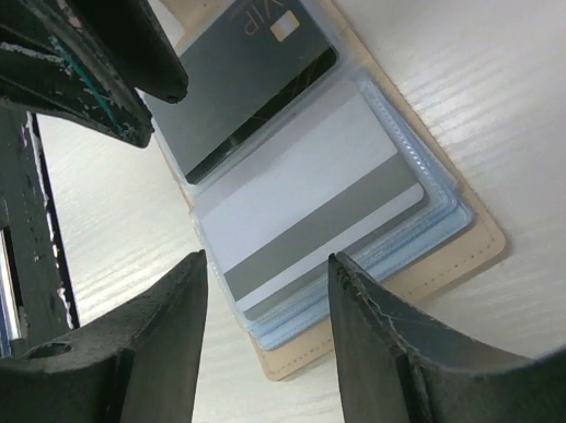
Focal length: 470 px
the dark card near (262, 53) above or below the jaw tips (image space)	Above.
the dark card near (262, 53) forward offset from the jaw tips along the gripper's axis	9.5 cm.
